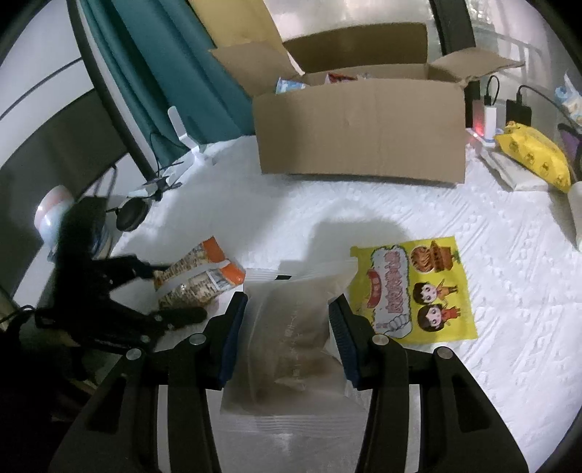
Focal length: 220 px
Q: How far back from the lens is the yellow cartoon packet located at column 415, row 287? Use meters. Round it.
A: 0.14
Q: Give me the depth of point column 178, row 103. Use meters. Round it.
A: 0.49
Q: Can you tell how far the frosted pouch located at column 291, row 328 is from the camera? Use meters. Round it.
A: 0.10
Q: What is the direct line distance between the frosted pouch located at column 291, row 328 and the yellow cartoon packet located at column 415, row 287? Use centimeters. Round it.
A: 10
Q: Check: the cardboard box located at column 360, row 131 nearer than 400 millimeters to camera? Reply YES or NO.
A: YES.
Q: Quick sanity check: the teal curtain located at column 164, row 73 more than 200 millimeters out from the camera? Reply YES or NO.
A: YES.
